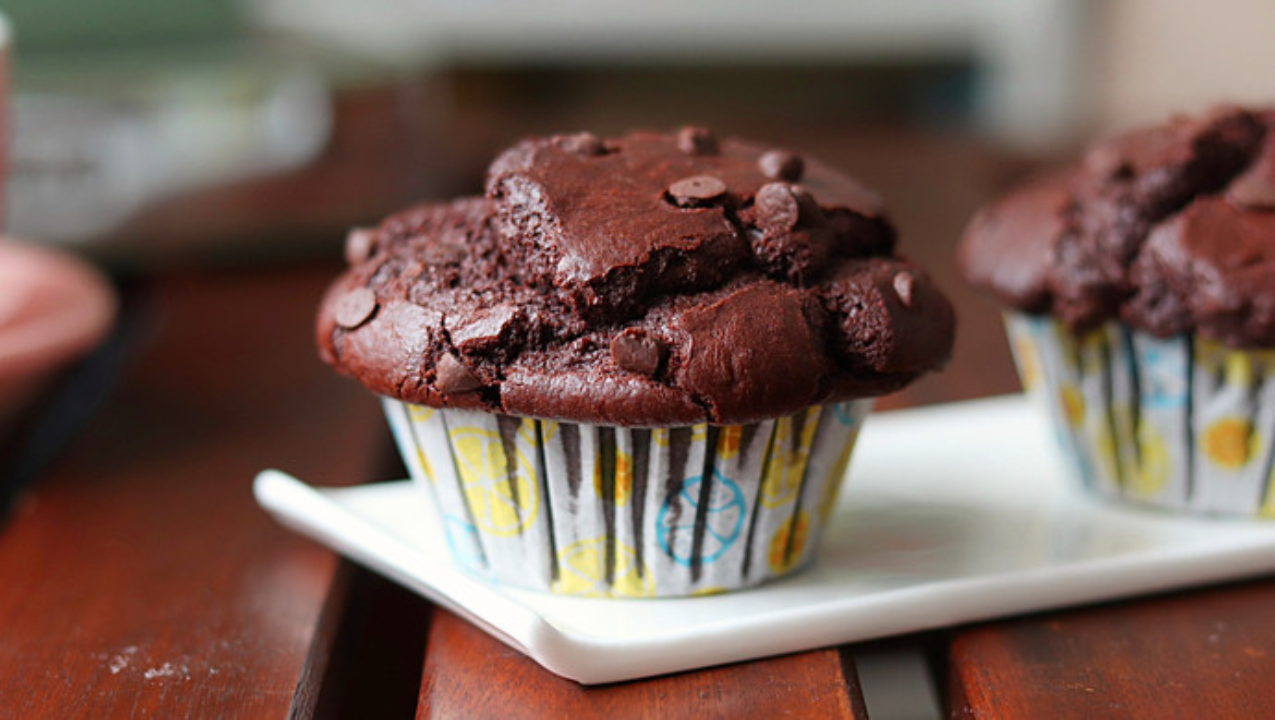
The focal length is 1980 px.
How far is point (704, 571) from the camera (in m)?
0.260
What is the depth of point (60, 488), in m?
0.309
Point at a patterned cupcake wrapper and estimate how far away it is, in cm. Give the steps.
Pixel: (629, 499)
Edge pixels: (414, 477), (836, 499)
Apparent size = √((836 - 414)² + (499 - 477)²) = 423 px
Real size ≈ 5.5 cm
Distance = focal length × real size / apparent size = 1980 × 5.5 / 423 = 25.7 cm
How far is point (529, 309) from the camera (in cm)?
24.7
